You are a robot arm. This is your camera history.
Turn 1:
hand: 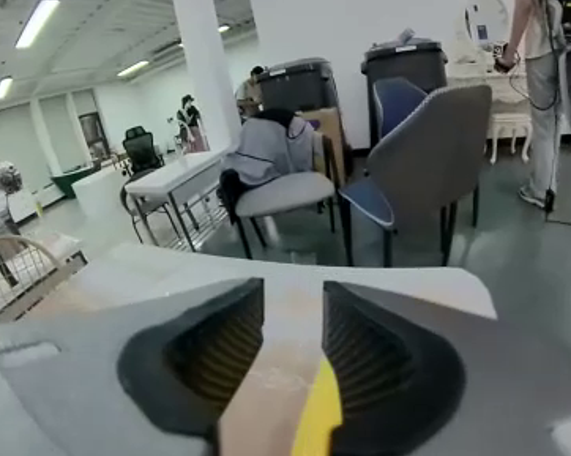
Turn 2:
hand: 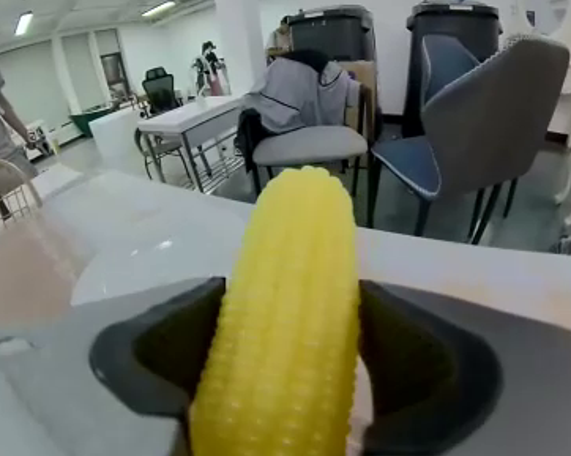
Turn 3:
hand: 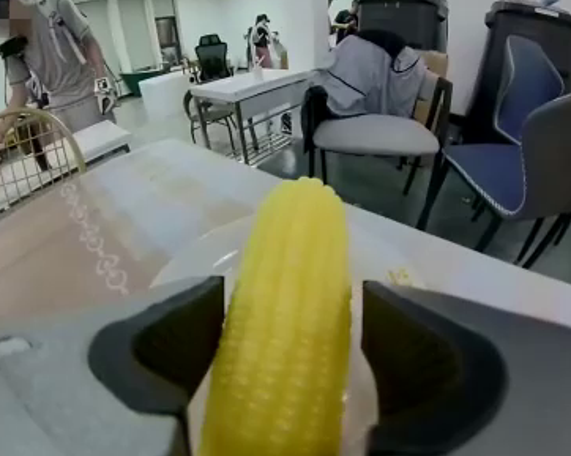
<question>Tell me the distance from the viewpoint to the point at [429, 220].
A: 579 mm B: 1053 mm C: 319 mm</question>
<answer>B</answer>
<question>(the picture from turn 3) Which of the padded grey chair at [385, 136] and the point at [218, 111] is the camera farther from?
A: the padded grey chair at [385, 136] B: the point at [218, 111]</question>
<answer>B</answer>
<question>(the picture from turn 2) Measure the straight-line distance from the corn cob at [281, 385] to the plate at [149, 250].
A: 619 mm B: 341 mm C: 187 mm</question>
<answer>C</answer>
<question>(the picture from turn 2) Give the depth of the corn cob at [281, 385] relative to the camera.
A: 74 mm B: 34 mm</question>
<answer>A</answer>
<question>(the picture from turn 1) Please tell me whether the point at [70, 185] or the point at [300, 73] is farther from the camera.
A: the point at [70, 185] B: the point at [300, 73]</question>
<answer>A</answer>
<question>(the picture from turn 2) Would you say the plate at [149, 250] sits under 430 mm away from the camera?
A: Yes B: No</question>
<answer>A</answer>
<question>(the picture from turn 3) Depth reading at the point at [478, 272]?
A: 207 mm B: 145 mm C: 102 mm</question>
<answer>B</answer>
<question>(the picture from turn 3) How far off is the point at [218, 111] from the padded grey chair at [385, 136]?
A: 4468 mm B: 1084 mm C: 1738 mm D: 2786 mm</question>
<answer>C</answer>
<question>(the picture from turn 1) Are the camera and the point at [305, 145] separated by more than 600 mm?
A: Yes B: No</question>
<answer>A</answer>
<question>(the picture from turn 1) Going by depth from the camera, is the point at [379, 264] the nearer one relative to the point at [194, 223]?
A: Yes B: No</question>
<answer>A</answer>
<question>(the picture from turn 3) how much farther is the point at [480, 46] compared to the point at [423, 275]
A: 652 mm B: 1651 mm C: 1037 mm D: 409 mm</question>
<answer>C</answer>
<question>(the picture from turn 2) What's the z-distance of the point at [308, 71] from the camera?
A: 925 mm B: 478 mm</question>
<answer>A</answer>
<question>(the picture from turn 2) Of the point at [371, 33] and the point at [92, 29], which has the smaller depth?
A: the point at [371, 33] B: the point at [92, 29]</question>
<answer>A</answer>
